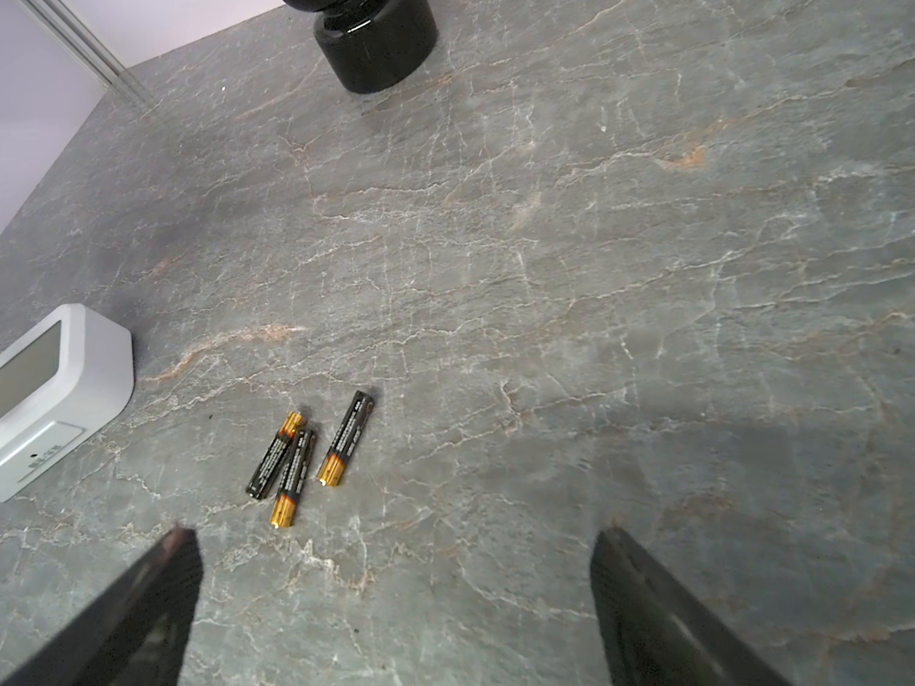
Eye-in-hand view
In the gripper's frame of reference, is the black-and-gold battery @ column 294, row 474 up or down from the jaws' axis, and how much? down by 0.087 metres
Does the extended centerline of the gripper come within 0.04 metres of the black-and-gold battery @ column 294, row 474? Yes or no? no
